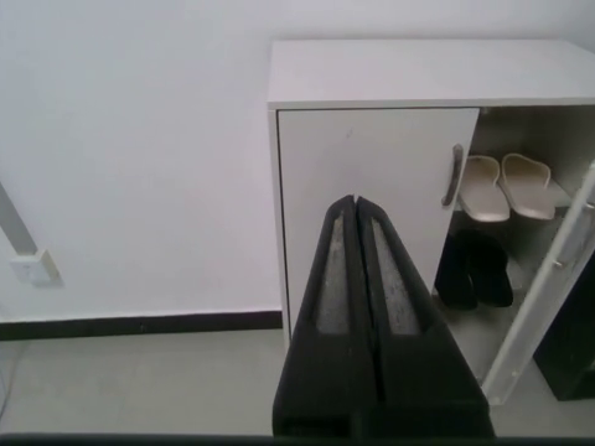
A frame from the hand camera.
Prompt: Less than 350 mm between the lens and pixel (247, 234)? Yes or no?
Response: No

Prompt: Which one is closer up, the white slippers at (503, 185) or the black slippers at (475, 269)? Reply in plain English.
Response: The white slippers is nearer.

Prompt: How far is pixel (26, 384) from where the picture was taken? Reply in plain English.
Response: I'd say 916 mm.

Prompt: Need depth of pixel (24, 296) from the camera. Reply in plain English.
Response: 907 mm from the camera.

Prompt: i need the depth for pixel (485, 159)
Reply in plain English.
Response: Pixel (485, 159) sits about 598 mm away.

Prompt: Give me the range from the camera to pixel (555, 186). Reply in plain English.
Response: Approximately 621 mm.

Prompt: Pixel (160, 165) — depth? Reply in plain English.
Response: Roughly 724 mm from the viewpoint.

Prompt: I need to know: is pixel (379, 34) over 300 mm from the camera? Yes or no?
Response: Yes

